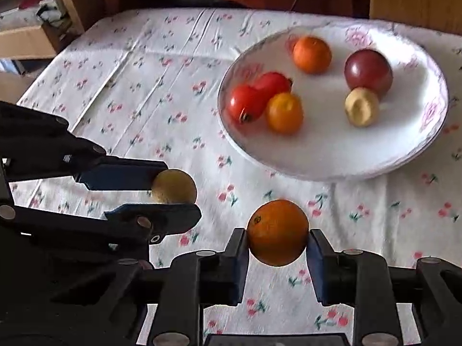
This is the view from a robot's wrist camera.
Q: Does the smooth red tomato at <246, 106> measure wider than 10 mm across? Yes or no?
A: Yes
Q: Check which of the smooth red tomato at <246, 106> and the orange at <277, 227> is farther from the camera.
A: The smooth red tomato
